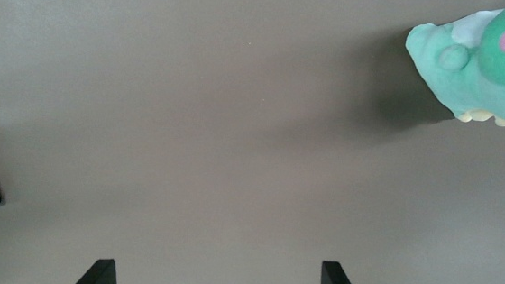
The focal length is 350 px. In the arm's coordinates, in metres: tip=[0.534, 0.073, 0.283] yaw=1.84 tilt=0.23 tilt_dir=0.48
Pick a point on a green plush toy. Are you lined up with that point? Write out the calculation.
Green plush toy: pixel (485, 68)
Where the gripper would land: (222, 114)
Gap right in the picture ≈ 0.233 m
Gap up in the picture ≈ 0.071 m
Picture right, in the arm's axes = (cos(yaw), sin(yaw)) = (cos(1.84), sin(1.84)) = (-0.266, 0.964)
Picture up, in the arm's axes = (-sin(yaw), cos(yaw)) = (-0.964, -0.266)
Move = gap right × picture right + gap up × picture up = 0.233 × (-0.266, 0.964) + 0.071 × (-0.964, -0.266) = (-0.130, 0.206) m
Target = tip + move = (0.534, 0.073) + (-0.130, 0.206) = (0.404, 0.279) m
Distance to move = √((-0.130)² + 0.206²) = 0.244 m
Lined up (within 0.02 m)? 0.244 ≥ 0.02, so no
